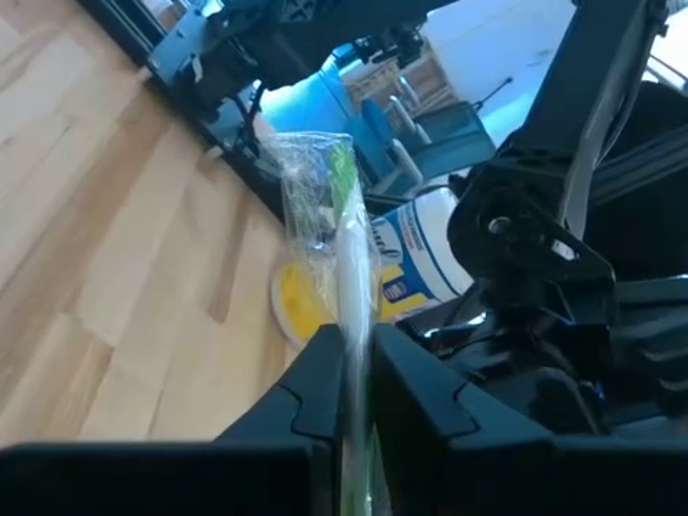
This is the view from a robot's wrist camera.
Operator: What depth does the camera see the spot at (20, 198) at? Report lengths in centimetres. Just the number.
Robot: 28.7
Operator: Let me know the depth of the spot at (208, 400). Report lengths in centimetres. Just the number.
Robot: 35.7
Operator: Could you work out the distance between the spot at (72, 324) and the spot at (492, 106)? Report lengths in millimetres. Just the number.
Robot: 4337
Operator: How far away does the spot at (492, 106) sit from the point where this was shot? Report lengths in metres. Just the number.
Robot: 4.132
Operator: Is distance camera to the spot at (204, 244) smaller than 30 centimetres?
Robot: No
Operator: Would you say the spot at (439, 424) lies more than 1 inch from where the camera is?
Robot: Yes
